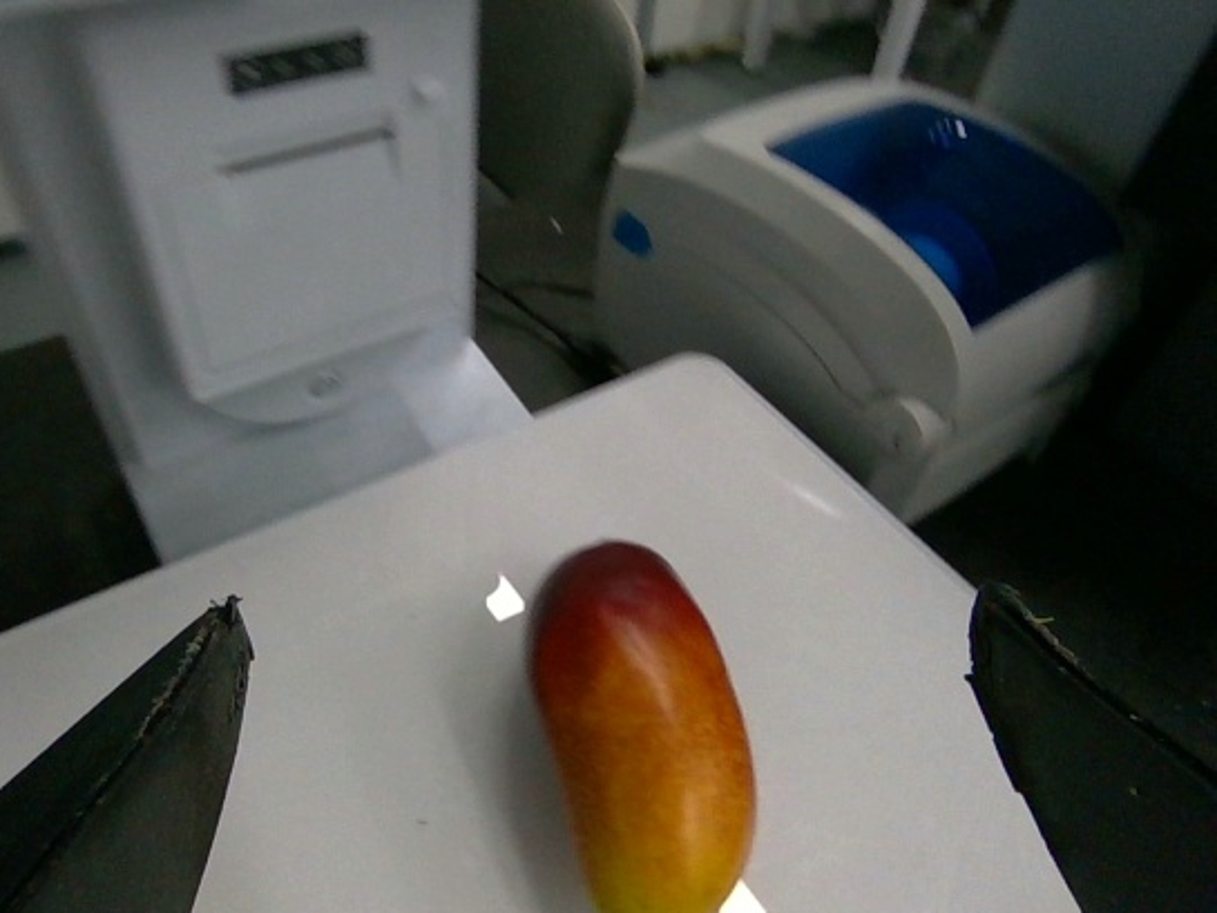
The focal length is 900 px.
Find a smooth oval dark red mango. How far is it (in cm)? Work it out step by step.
Position in the image: (633, 693)
Opposite edges: (557, 760), (738, 710)
Size in the image = √((738 - 557)² + (760 - 710)²) = 188 px
Actual size ≈ 5.4 cm
Distance = focal length × actual size / size in the image = 900 × 5.4 / 188 = 25.9 cm
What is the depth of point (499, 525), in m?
0.37
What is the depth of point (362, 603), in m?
0.34
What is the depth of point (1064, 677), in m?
0.08
